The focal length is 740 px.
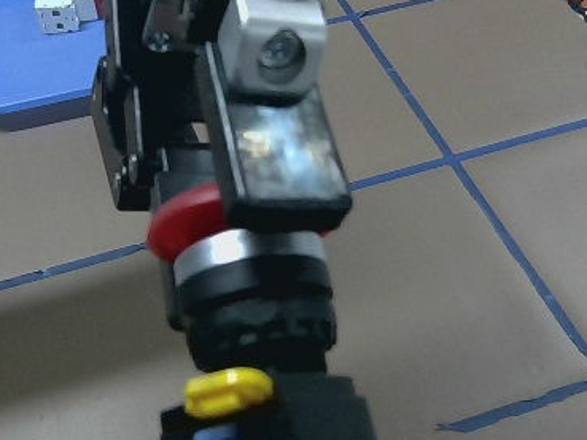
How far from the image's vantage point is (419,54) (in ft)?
2.674

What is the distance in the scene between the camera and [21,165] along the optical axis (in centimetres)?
71.2

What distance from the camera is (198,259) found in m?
0.167

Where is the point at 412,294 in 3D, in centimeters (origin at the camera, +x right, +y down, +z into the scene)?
(9.9, 6.2, 62.7)

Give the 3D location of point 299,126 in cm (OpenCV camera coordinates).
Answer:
(0.1, -2.1, 16.6)

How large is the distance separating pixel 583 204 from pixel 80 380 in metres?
0.466

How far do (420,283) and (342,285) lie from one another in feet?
0.215

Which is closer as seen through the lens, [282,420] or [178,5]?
[282,420]

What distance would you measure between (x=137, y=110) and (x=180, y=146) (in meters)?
0.018

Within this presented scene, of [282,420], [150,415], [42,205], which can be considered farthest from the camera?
[42,205]

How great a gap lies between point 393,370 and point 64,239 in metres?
0.311

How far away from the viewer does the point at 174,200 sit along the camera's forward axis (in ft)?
0.605

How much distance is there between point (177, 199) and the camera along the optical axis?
0.599 feet

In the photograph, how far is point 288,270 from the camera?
0.162m

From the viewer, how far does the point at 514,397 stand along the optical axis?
572mm

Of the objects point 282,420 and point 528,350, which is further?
point 528,350

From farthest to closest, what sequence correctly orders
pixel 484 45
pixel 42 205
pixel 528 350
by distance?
pixel 484 45
pixel 42 205
pixel 528 350

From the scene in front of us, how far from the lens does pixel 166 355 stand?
1.931 ft

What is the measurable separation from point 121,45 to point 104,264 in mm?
436

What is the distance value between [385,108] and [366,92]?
0.030 meters

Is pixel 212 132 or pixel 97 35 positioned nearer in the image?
pixel 212 132

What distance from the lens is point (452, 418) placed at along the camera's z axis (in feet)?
1.840

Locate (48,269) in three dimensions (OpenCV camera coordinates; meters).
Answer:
(-0.215, 0.043, 0.637)
